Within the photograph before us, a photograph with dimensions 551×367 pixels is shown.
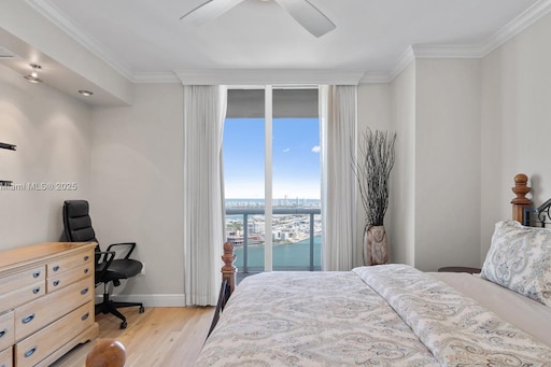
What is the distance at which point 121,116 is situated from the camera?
362cm

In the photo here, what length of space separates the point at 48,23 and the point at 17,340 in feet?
7.32

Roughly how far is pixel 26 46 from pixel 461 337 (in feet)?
9.90

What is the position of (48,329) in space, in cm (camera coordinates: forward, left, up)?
(229, 168, -109)

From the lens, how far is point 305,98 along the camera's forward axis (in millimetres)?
3738

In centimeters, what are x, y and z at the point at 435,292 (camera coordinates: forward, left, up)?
(158, -85, -57)

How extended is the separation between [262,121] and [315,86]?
29.9 inches

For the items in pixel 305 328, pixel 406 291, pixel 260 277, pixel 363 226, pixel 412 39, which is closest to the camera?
pixel 305 328

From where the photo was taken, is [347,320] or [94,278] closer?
[347,320]

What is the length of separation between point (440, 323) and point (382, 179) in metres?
2.27

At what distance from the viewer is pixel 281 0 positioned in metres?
1.84

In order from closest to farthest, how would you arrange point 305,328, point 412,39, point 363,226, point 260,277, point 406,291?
point 305,328, point 406,291, point 260,277, point 412,39, point 363,226

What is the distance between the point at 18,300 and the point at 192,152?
2.04m

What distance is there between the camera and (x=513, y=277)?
171cm

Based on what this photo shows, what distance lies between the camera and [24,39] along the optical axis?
2079mm

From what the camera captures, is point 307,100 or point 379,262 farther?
point 307,100

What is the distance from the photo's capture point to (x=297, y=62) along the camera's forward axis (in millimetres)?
3258

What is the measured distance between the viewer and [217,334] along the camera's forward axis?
4.25 ft

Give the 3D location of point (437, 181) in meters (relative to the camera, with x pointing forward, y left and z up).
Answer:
(2.85, -1.54, 0.02)

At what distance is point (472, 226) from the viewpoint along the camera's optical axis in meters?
2.81

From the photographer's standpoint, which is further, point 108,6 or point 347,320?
point 108,6

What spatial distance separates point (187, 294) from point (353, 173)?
2.37m

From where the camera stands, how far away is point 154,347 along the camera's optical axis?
2.64m
